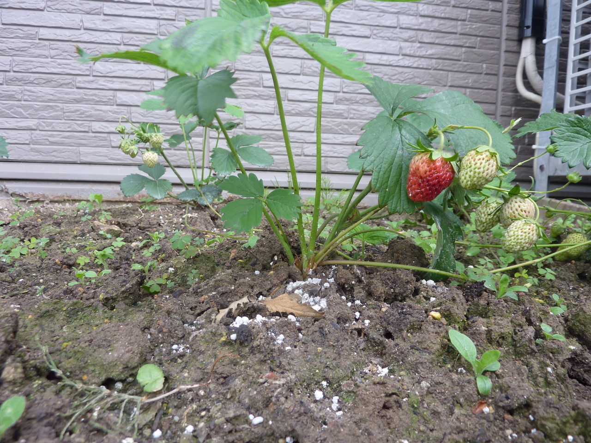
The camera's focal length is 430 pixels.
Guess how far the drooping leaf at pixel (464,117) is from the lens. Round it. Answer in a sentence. The drooping leaf at pixel (464,117) appears at a camera distance of 11 inches.
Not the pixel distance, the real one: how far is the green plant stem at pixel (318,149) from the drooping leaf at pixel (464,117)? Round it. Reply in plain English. Straight-line distance, the green plant stem at pixel (318,149) to the drooping leaf at pixel (464,117): 4 inches.
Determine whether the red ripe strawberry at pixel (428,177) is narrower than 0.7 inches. No.
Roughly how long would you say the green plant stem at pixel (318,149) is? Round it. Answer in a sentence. The actual length of the green plant stem at pixel (318,149) is close to 7 inches.
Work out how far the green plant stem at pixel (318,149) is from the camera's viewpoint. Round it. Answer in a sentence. The green plant stem at pixel (318,149) has a depth from the camera of 11 inches.
